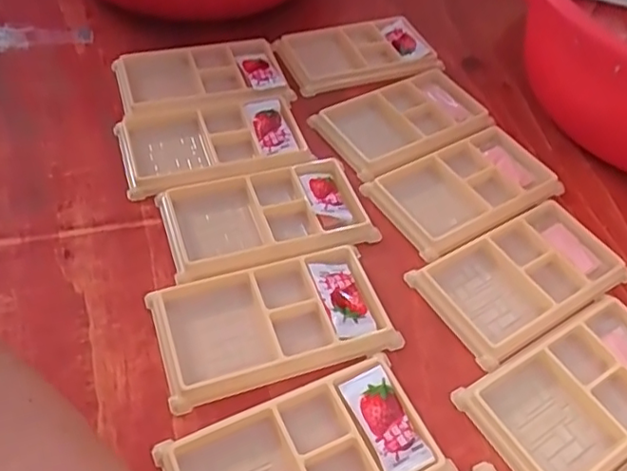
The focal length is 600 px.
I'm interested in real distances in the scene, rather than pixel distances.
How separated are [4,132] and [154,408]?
25.6 centimetres

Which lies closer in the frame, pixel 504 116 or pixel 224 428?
pixel 224 428

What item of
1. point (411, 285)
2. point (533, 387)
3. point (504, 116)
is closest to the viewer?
point (533, 387)

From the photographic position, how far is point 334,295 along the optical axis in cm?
36.8

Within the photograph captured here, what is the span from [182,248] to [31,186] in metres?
0.11

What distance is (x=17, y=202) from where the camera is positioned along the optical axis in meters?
0.40

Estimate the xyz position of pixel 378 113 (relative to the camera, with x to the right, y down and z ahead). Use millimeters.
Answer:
(55, -103, 507)

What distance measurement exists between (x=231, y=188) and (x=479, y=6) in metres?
0.35

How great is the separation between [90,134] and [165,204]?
94 mm

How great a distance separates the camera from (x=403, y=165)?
0.45 m

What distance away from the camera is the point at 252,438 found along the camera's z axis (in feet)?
1.05

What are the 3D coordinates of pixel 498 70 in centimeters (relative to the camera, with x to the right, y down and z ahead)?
(16.5, -14.7, 53.6)

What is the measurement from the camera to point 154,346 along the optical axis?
351 millimetres

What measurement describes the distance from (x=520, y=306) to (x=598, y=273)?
0.06 metres

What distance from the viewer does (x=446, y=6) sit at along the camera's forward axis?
0.60 meters

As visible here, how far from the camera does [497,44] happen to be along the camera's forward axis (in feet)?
1.85

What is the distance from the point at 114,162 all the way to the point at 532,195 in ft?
1.00

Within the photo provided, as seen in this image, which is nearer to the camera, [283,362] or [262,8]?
[283,362]

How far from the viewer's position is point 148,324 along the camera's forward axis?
1.173 feet

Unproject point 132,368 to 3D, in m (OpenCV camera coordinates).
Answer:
(-0.102, 0.075, 0.339)

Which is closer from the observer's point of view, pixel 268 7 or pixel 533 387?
pixel 533 387

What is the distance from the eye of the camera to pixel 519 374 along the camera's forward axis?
1.161 ft

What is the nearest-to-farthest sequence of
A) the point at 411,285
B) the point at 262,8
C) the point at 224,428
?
the point at 224,428
the point at 411,285
the point at 262,8
